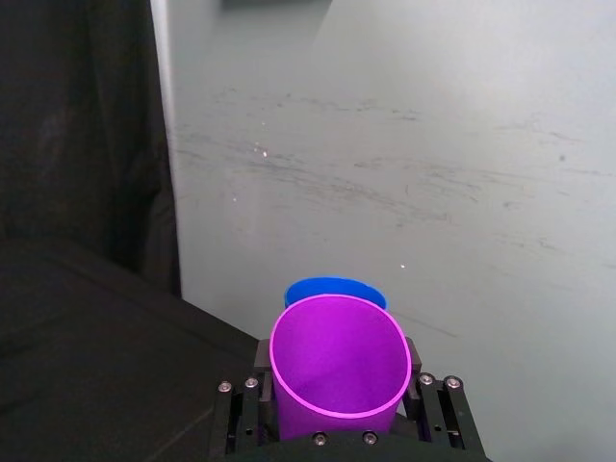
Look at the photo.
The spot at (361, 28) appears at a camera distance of 59.0 centimeters.
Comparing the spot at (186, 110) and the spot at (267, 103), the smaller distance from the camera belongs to the spot at (267, 103).
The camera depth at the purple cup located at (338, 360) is 17.3 centimeters.
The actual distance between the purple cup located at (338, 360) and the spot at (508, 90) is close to 47.1 centimeters.
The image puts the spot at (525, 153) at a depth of 49.5 centimeters.
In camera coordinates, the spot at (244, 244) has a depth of 87.0 centimeters.
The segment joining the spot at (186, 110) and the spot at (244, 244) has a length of 34.6 centimeters.
